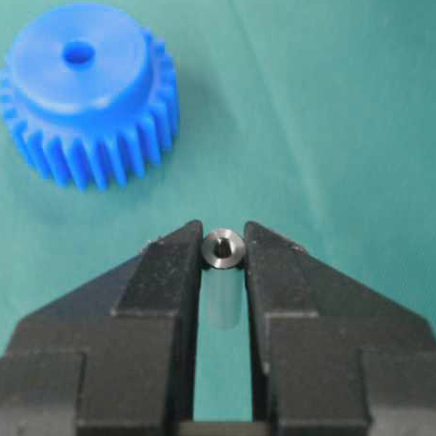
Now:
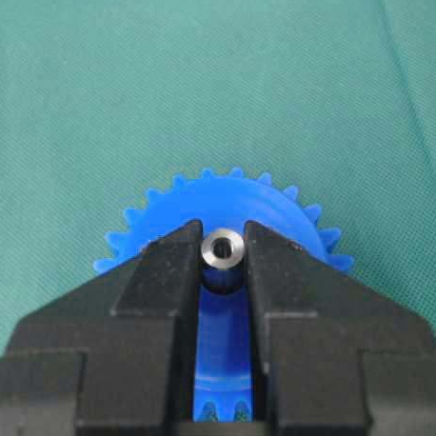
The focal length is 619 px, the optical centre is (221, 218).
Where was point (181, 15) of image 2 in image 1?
out of view
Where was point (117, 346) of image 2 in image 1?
on the gripper
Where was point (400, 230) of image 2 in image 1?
[219, 66]
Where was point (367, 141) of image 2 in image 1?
[197, 17]
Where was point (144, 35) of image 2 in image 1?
out of view
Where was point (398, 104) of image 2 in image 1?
out of view
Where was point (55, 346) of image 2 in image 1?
on the gripper
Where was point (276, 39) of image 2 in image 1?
out of view
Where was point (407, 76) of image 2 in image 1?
out of view
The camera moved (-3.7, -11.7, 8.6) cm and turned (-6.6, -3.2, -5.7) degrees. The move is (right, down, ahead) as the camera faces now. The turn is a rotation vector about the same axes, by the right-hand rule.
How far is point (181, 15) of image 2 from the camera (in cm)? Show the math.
In image 1: out of view, so can't triangulate
Estimated depth ≈ 25.7 cm
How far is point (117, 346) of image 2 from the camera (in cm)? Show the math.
In image 1: it moves with the camera, so can't triangulate
Estimated depth ≈ 8.6 cm
